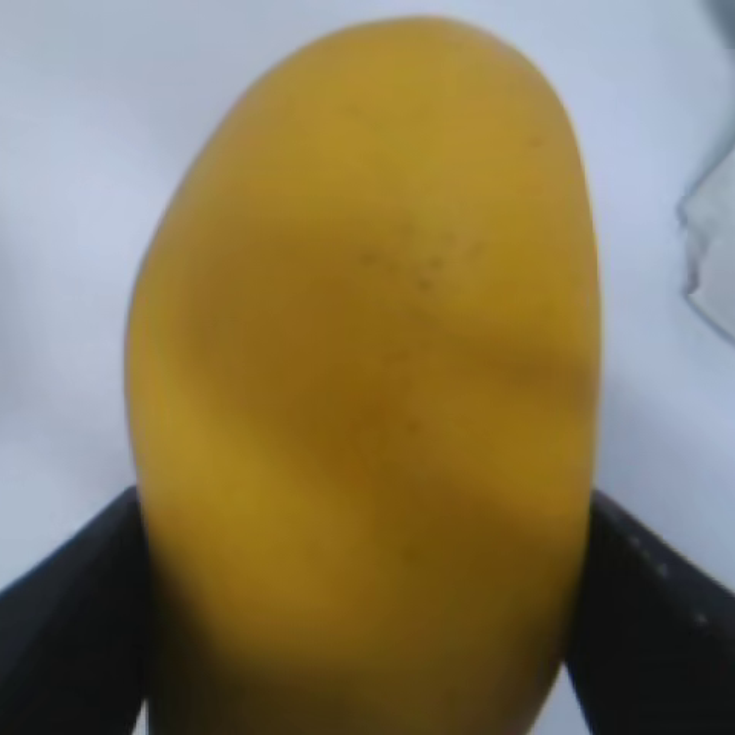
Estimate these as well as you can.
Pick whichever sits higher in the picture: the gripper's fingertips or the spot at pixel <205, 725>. The gripper's fingertips.
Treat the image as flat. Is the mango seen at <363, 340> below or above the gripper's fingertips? Above.
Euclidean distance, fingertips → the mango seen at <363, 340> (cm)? 4.6 centimeters.
